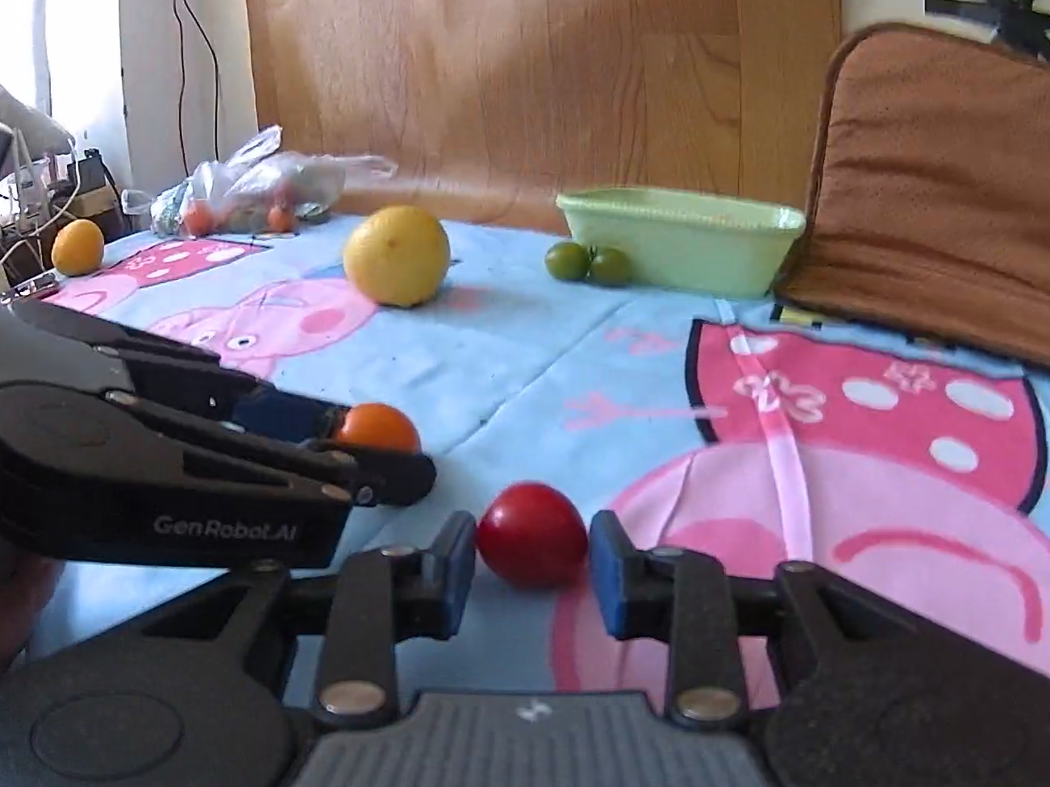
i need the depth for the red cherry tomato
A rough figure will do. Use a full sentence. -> The red cherry tomato is at a depth of 6 inches.
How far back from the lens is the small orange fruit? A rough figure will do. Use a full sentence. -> The image puts the small orange fruit at a depth of 19 inches.
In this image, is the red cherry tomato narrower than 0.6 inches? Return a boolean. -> false
